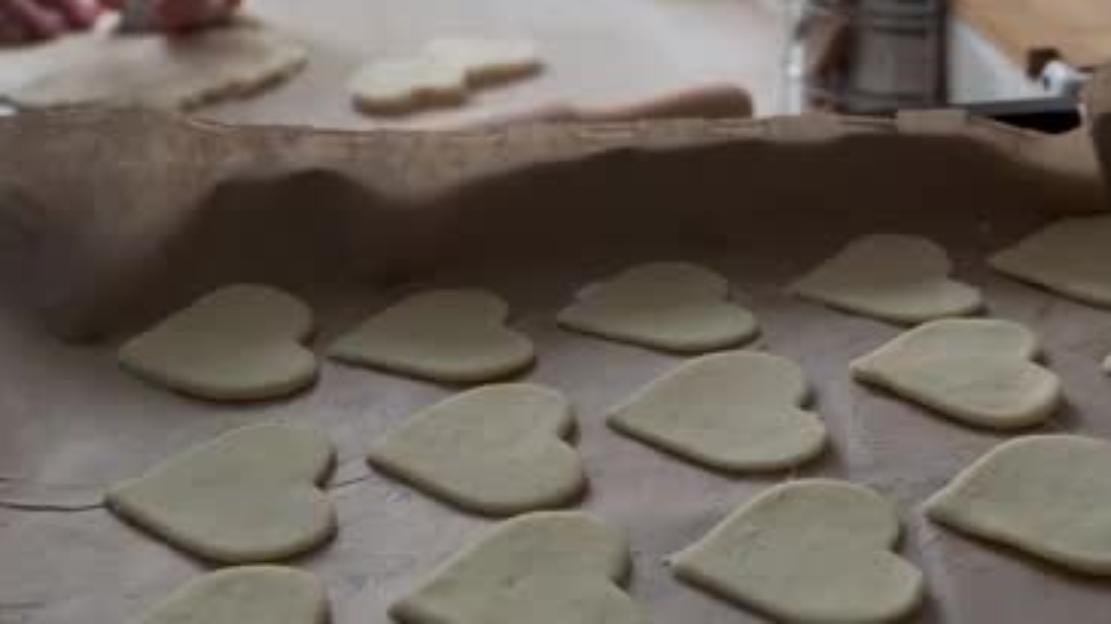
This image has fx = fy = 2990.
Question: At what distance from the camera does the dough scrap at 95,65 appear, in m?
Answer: 1.718 m or so.

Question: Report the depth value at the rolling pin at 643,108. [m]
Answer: The depth is 1.570 m.

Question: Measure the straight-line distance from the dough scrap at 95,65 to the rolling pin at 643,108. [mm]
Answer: Looks like 345 mm.

